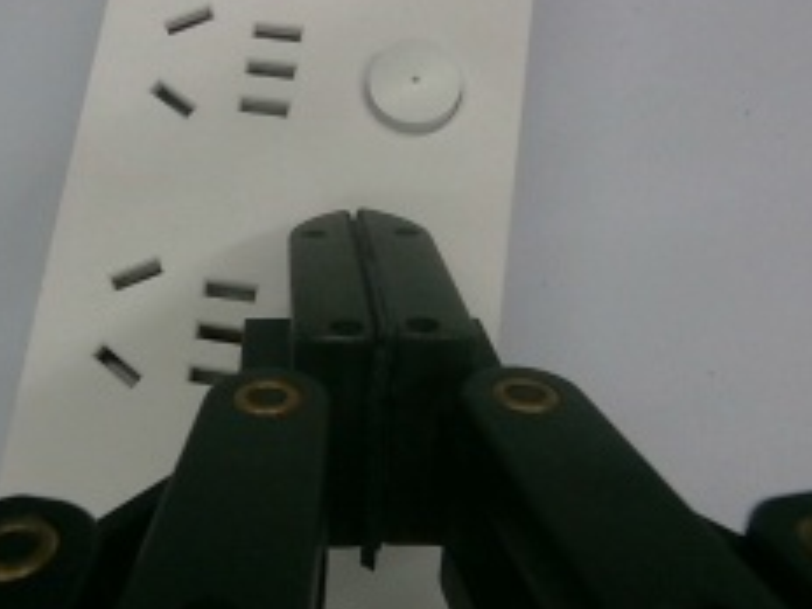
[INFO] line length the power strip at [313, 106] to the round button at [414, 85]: 0.016 metres.
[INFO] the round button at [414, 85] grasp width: 0.015 metres.
